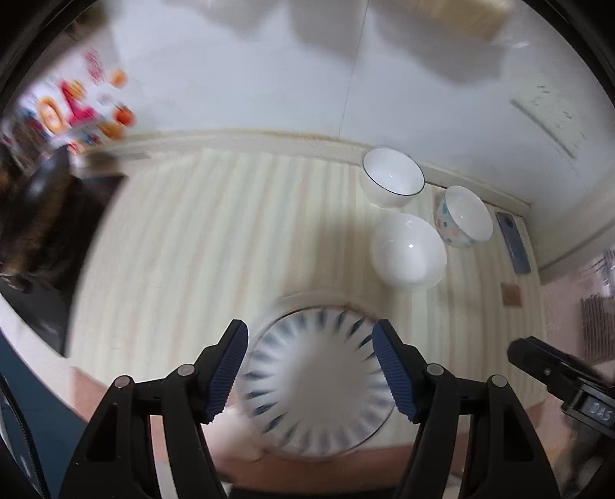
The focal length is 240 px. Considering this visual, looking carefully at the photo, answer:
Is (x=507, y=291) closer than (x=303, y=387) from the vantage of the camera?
No

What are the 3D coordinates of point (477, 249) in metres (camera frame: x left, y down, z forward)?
(-0.331, -0.021, 0.379)

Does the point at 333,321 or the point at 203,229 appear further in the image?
the point at 203,229

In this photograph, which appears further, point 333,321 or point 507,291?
point 507,291

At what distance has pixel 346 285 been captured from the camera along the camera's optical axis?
1.066 feet

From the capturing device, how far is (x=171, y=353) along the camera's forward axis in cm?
25.9

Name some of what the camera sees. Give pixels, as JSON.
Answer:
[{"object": "colourful wall stickers", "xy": [73, 111]}]

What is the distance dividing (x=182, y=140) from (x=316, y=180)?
288 mm

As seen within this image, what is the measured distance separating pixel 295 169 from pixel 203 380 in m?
0.393

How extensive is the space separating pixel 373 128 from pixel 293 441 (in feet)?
1.557

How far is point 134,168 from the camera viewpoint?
379mm

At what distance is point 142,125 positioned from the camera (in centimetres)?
34.5

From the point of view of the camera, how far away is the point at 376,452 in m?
0.231

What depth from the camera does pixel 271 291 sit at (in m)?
0.310

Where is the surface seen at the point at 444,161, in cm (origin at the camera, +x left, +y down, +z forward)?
(-27.1, -19.8, 38.7)

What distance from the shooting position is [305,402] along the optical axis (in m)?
0.238

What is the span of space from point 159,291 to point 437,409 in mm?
350

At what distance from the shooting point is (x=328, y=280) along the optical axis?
0.325 m
